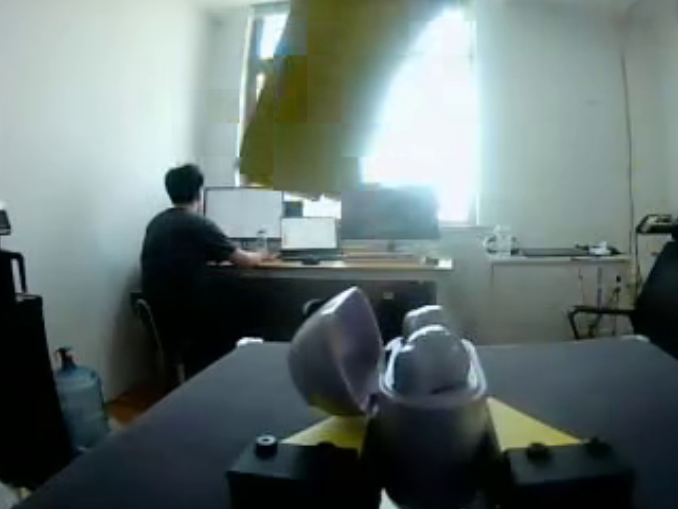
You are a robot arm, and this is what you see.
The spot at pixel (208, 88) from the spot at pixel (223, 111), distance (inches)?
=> 9.9 in
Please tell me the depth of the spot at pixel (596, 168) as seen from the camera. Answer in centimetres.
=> 252.9 cm
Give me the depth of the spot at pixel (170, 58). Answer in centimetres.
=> 264.1 cm
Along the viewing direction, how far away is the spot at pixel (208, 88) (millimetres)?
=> 3156 mm
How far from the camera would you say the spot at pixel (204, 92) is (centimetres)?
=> 309.6 cm
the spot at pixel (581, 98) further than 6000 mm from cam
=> No
